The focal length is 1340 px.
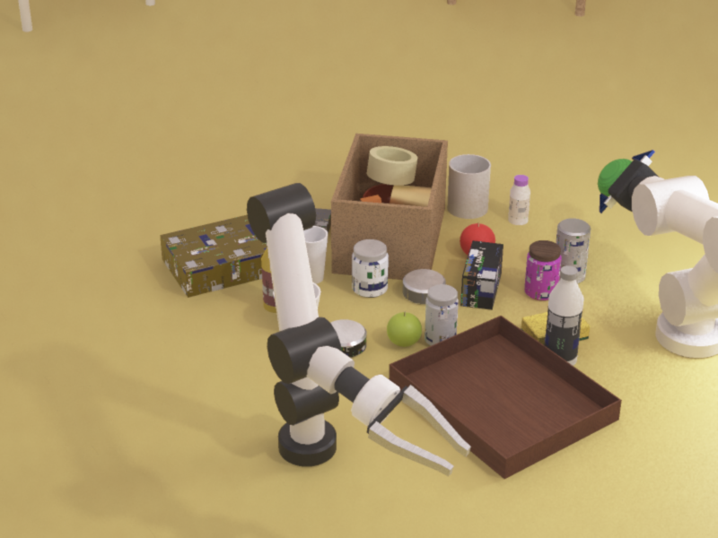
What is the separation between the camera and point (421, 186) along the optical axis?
2920 mm

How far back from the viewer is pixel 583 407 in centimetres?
236.1

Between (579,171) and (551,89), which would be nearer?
(579,171)

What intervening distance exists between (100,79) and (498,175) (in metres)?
1.131

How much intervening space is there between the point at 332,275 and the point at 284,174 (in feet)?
1.458

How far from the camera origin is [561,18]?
3.881 metres

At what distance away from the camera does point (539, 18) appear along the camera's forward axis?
152.78 inches

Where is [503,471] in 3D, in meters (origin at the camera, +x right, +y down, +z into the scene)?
(0.239, 0.333, 2.200)

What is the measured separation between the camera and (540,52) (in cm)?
367.5

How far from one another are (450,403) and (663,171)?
1022 millimetres

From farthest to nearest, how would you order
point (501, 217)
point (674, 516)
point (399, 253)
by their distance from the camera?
point (501, 217) → point (399, 253) → point (674, 516)

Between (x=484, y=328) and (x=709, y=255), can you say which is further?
(x=484, y=328)

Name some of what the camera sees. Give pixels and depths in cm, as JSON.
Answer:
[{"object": "mug", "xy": [468, 186], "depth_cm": 287.3}, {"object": "can", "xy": [420, 284], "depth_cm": 263.3}]

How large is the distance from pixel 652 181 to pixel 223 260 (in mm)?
853

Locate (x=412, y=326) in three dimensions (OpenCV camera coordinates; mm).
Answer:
(99, 108, 2484)

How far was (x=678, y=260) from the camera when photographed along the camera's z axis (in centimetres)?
277.7

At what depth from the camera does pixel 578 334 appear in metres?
2.438

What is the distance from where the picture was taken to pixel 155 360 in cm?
248.1
